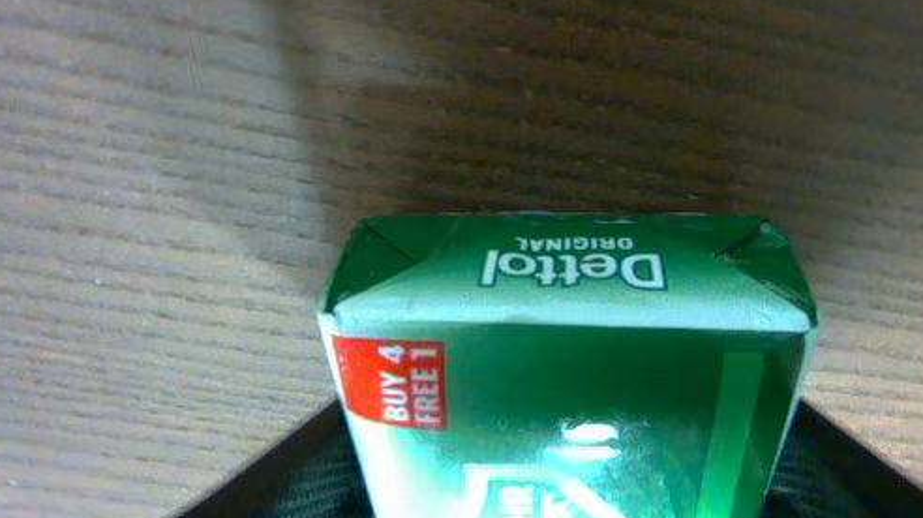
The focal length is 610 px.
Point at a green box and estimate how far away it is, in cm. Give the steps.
Position in the image: (571, 348)
Edge pixels: (334, 373), (803, 373)
Span in the image = 803 - 334 = 469 px
Real span ≈ 5.1 cm
Depth = focal length × real span / span in the image = 610 × 5.1 / 469 = 6.6 cm
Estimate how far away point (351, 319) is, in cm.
6.3
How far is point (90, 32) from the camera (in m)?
0.073
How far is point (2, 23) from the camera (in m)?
0.072
